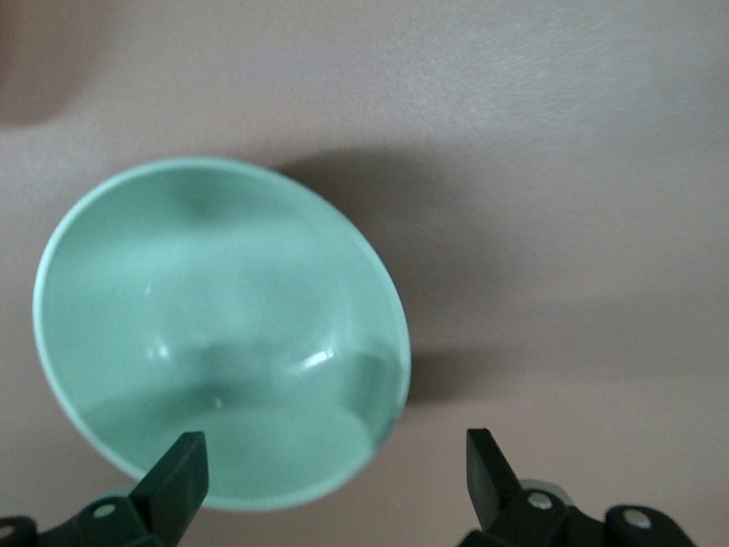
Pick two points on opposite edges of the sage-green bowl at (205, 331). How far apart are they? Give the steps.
Actual size ≈ 14.4 cm
Edges: (40, 262), (405, 403)
Size in pixels = √((405 − 40)² + (403 − 262)²) = 391 px
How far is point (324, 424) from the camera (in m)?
0.195
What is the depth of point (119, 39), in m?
0.175
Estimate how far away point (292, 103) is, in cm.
17.7
